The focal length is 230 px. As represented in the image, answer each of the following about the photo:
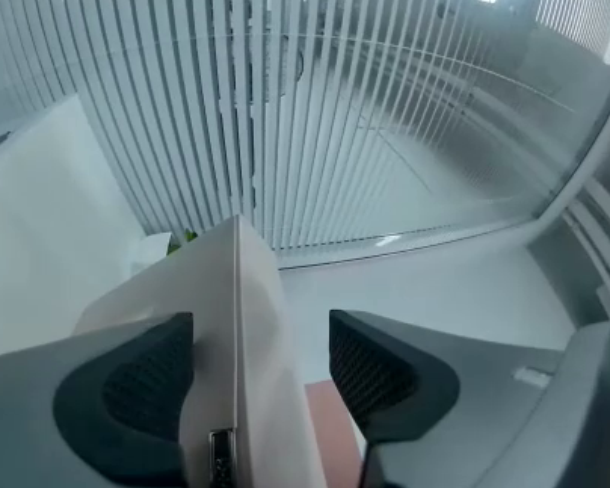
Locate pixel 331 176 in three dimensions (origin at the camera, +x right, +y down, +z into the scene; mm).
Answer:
(54, -131, 434)

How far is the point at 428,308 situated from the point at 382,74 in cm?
73.9

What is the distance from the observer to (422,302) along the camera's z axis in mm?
763

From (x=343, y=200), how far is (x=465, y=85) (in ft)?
1.103

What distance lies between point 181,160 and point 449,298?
926 millimetres

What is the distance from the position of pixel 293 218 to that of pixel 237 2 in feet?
1.377

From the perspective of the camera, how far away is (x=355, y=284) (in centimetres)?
72.5

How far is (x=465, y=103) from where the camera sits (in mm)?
347

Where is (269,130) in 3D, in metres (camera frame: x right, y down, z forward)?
(-0.052, -0.174, 0.320)

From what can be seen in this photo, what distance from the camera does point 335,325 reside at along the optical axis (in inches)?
3.91

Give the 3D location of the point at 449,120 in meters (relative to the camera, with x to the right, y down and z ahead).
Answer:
(0.289, -0.225, 0.374)

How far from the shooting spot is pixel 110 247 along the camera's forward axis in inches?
10.93

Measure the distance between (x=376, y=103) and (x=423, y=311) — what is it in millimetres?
691

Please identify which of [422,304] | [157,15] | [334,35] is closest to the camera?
[157,15]

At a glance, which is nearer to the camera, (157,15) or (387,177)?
(157,15)

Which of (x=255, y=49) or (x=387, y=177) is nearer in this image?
(x=255, y=49)

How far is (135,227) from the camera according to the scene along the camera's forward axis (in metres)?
0.356

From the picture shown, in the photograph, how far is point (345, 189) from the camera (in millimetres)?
480

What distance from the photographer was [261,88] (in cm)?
26.0

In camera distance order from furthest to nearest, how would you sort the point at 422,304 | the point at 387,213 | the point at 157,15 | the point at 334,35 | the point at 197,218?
the point at 422,304, the point at 387,213, the point at 197,218, the point at 334,35, the point at 157,15

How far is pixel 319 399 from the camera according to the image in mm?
310

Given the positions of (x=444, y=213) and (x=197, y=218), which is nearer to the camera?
(x=197, y=218)

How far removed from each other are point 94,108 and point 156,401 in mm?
365
